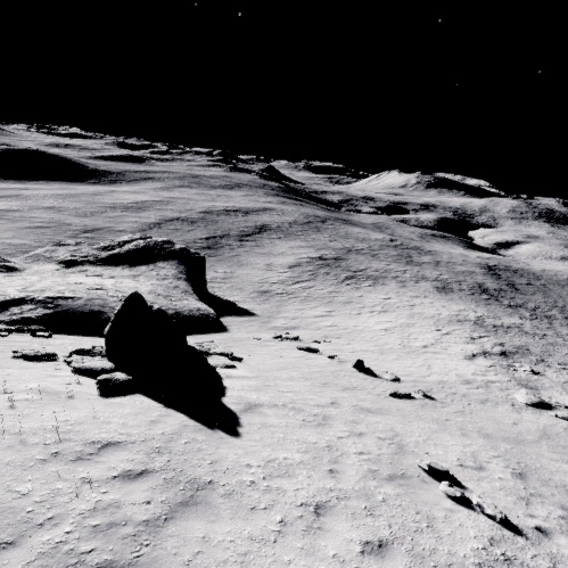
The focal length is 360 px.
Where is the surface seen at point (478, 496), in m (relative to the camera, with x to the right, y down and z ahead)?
(4.07, 4.42, 7.94)

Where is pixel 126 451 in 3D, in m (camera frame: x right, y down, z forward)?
(-2.98, 3.16, 7.13)

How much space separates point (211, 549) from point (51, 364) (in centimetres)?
1020

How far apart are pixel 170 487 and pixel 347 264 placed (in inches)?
2062

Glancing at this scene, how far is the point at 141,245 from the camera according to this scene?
40.1 meters

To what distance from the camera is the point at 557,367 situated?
1005 inches

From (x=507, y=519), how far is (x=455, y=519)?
129 centimetres

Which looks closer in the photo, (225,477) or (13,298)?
(225,477)

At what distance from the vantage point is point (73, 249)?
128 feet

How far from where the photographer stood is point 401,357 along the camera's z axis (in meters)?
22.2

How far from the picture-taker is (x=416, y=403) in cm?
1407

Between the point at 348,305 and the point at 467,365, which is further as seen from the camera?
the point at 348,305

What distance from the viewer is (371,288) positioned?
46280mm

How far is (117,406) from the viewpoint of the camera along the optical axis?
9015 millimetres

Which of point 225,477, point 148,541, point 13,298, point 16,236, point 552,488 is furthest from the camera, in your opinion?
point 16,236

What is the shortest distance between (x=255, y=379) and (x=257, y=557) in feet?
28.7

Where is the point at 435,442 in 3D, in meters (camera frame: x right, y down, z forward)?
(4.34, 4.51, 10.79)

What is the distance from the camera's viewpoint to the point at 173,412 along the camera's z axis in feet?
30.2

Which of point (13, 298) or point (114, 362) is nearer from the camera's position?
point (114, 362)

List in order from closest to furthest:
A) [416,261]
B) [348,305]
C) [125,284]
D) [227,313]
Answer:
[125,284] < [227,313] < [348,305] < [416,261]

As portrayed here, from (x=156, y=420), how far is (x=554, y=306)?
5784cm

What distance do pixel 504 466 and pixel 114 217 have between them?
74720 millimetres

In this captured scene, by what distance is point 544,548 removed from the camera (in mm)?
6937
